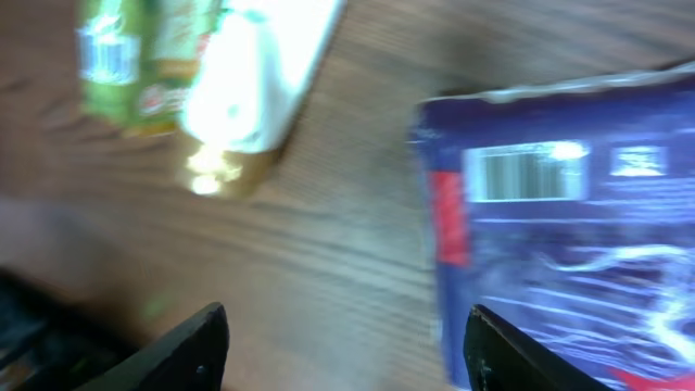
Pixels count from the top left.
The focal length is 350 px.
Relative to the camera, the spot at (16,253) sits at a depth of 33 centimetres.
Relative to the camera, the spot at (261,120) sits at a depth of 16 centimetres.
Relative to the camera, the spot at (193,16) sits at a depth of 17 centimetres.
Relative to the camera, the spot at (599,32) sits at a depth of 14 centimetres.
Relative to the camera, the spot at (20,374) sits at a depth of 27 centimetres.
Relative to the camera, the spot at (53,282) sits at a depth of 33 centimetres.
